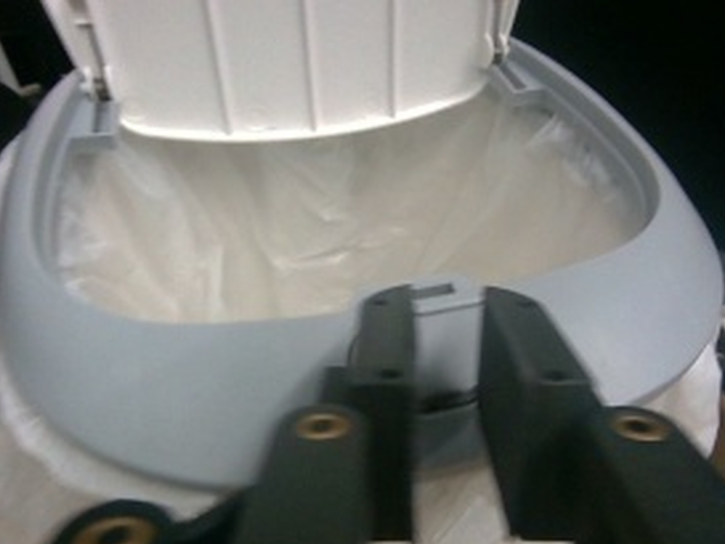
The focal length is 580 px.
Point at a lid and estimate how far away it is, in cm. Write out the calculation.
Pixel: (219, 70)
Edge pixels: (80, 70), (482, 70)
Size in the image = 482 - 80 = 402 px
Real size ≈ 14.6 cm
Distance = focal length × real size / size in the image = 580 × 14.6 / 402 = 21.1 cm
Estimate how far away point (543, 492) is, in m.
0.08
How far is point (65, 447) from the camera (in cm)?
11.0
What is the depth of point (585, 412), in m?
0.08
